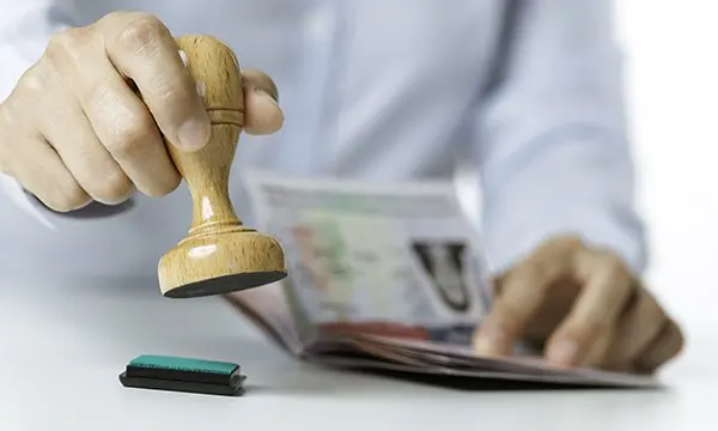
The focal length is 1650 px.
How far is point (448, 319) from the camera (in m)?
0.621
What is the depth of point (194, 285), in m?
0.436
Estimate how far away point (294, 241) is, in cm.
62.7
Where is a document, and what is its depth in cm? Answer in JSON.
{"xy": [384, 283], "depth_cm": 62.6}
